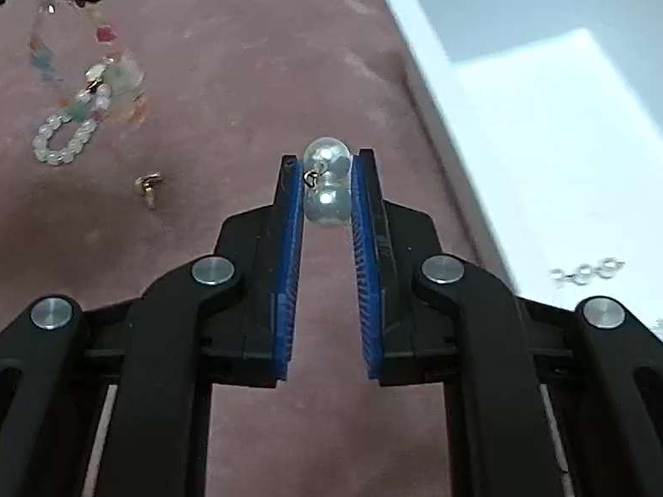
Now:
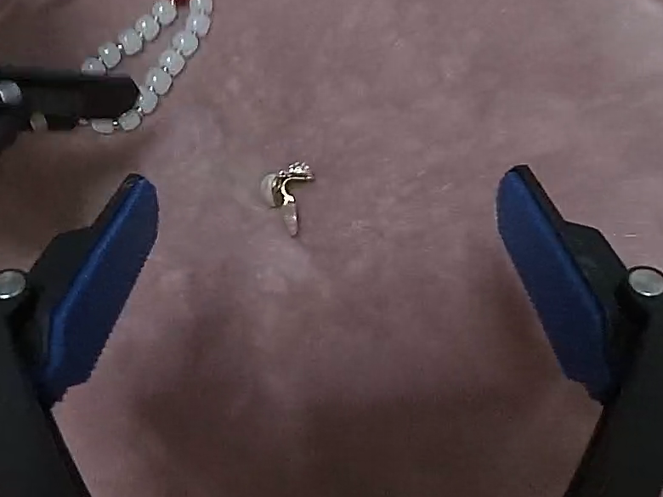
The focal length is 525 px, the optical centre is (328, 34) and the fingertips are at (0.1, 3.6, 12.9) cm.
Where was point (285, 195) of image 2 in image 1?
[147, 188]
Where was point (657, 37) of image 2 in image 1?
[368, 91]
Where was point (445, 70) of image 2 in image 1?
[230, 120]
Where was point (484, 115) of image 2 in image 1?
[249, 142]
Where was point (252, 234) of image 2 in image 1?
[132, 211]
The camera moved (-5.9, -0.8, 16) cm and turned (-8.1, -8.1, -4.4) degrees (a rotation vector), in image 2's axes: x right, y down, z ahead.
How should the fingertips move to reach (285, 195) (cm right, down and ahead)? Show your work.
Match in image 1: (147, 188)
Lens distortion: too large to triangulate
Estimated depth ≈ 16.7 cm
Right of the camera ≈ -1.4 cm
Down from the camera ≈ 5.3 cm
Offset = (right, down, depth) − fingertips = (-1.4, 5.3, 16.7) − (0.1, 3.6, 12.9) = (-1.5, 1.7, 3.8) cm
Between the fingers? no
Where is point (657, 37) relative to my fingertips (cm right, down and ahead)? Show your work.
Match in image 1: (368, 91)
Lens distortion: too large to triangulate
Estimated depth ≈ 18.3 cm
Right of the camera ≈ 13.4 cm
Down from the camera ≈ 0.1 cm
Offset = (right, down, depth) − fingertips = (13.4, 0.1, 18.3) − (0.1, 3.6, 12.9) = (13.3, -3.5, 5.4) cm
Between the fingers? no
